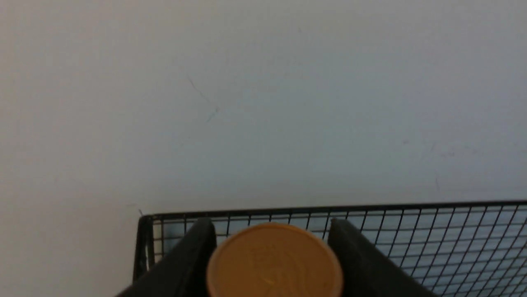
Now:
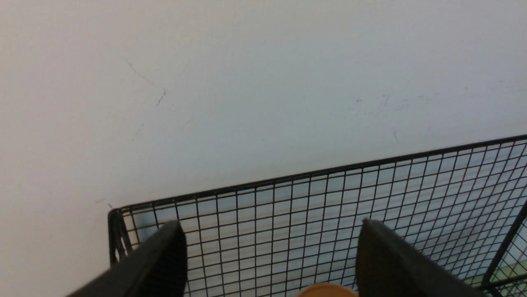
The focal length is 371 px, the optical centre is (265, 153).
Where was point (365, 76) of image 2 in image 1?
[415, 119]
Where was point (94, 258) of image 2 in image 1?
[119, 264]
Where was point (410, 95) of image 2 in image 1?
[456, 144]
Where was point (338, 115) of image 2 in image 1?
[382, 154]
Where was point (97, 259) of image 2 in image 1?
[121, 265]
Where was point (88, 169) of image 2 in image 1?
[131, 174]
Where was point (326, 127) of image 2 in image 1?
[368, 164]
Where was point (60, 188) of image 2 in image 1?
[100, 189]
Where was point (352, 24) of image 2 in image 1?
[410, 67]
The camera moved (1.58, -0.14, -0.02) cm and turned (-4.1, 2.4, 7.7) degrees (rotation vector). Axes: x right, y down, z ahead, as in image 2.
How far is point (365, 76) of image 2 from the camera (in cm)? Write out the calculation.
Same point in image 1: (415, 119)
Lens distortion: small
Without the rotation = (415, 119) rotated by (4.1, -2.4, -7.7) degrees = (391, 74)
Shift in x = 391 - 365 = 26 px
Pixels from centre = 391 - 265 = 126 px
Depth = (focal length * move right - pixels from centre * move ahead) / shift = (371 * 1.58 - 126 * (-0.02)) / 26 = (586.18 - (-2.52)) / 26 = 588.7 / 26 = 22.6 cm
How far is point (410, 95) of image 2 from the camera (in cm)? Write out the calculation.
Same point in image 1: (456, 144)
Lens distortion: small
Without the rotation = (456, 144) rotated by (4.1, -2.4, -7.7) degrees = (433, 94)
Shift in x = 433 - 410 = 23 px
Pixels from centre = 433 - 265 = 168 px
Depth = (focal length * move right - pixels from centre * move ahead) / shift = (371 * 1.58 - 168 * (-0.02)) / 23 = (586.18 - (-3.36)) / 23 = 589.54 / 23 = 25.6 cm
